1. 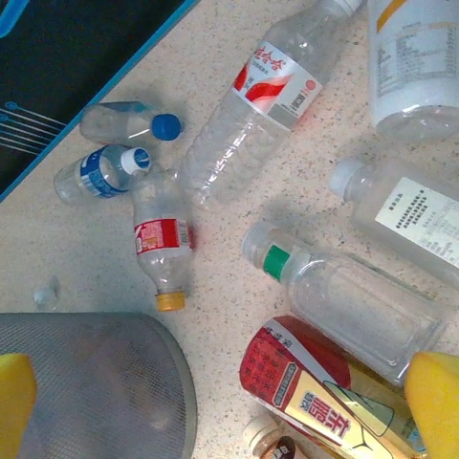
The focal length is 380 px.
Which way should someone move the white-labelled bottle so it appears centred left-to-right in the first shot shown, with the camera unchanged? left
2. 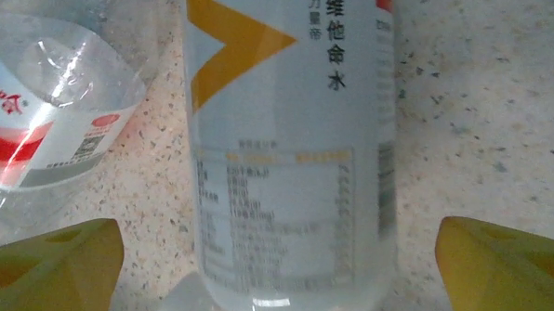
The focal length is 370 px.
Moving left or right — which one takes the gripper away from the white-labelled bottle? right
